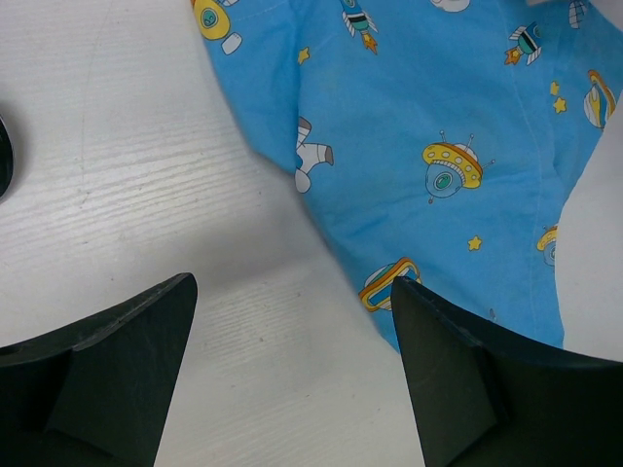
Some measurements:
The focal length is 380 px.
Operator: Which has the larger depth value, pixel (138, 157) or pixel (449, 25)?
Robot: Pixel (449, 25).
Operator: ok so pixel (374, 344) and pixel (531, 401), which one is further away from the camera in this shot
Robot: Pixel (374, 344).
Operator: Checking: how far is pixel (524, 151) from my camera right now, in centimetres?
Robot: 30.4 cm.
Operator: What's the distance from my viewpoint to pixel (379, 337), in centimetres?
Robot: 28.1 cm.
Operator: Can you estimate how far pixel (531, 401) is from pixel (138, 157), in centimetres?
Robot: 23.1 cm.
